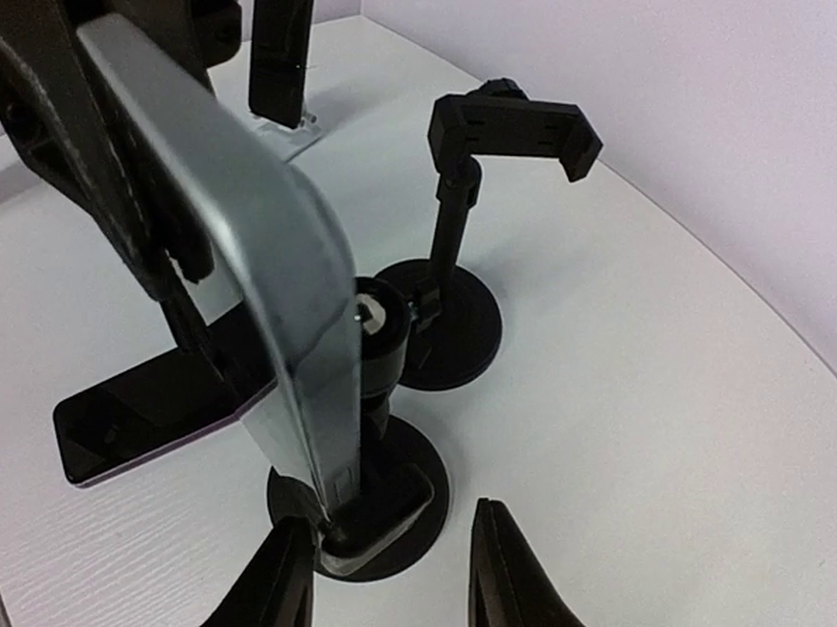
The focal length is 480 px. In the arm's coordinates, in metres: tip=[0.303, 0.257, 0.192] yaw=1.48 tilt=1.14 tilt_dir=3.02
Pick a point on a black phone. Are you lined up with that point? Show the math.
Black phone: at (283, 4)
Spot straight below the gripper: (375, 536)
Error right in the image ≈ -0.079 m
Error up in the image ≈ 0.437 m
Image right, in the arm's axes = (cos(yaw), sin(yaw)) = (cos(1.48), sin(1.48)) = (0.091, 0.996)
Image up, in the arm's axes = (-sin(yaw), cos(yaw)) = (-0.996, 0.091)
Move = error right × image right + error up × image up = -0.079 × (0.091, 0.996) + 0.437 × (-0.996, 0.091) = (-0.442, -0.039) m
New position = tip + move = (0.303, 0.257) + (-0.442, -0.039) = (-0.139, 0.218) m
Distance to move = √((-0.442)² + (-0.039)²) = 0.444 m
Lined up (within 0.02 m)? 0.444 ≥ 0.02, so no
